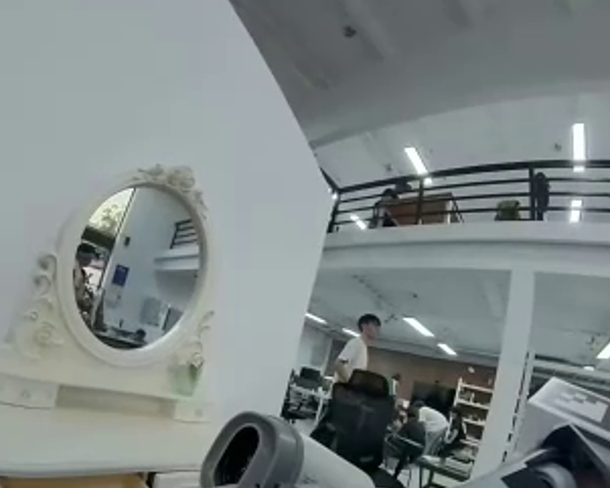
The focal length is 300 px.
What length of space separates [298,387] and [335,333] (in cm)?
150.3

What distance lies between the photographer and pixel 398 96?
4.460m

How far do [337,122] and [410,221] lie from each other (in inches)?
84.09

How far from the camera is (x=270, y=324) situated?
136.7 cm

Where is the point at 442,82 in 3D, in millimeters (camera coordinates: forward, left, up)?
(4019, -1833, 2251)

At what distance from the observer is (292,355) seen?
1490mm

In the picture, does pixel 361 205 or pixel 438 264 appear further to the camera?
pixel 361 205

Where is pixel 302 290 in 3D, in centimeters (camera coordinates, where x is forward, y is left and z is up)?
(158.0, 0.9, -23.8)

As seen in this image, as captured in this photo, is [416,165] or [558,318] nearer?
[558,318]

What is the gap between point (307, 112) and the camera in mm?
5253

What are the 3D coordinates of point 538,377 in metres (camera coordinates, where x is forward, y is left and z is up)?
(2.248, -2.147, -1.056)

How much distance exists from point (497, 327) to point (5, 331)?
5733mm

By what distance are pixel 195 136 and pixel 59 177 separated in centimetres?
50.7

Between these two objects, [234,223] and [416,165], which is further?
[416,165]

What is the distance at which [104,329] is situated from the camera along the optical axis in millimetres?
811

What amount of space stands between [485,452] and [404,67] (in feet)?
15.374

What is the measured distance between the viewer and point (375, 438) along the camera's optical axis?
191.5cm

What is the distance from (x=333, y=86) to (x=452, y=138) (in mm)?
2003

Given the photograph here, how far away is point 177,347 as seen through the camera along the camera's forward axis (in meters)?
0.967

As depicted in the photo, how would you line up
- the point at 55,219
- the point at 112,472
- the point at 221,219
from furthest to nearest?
the point at 221,219, the point at 55,219, the point at 112,472

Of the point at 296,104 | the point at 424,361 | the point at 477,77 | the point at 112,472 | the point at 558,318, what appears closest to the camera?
the point at 112,472

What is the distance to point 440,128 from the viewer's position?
474.5 cm

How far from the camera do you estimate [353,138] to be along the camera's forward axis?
5.496 m
